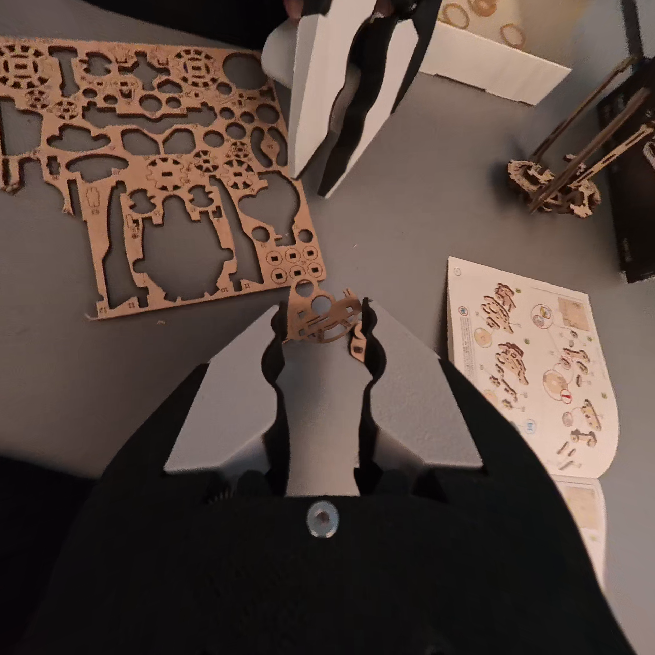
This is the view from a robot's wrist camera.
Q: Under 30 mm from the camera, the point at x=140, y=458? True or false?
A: False.
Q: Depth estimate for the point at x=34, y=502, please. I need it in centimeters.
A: 12.0 cm.
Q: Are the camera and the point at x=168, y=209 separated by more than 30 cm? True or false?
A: False.
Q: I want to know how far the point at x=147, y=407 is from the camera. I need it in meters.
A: 0.152 m.
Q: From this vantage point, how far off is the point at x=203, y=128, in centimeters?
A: 18.3 cm.
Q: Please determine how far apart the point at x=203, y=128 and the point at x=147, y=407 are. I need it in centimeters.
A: 18.0 cm.
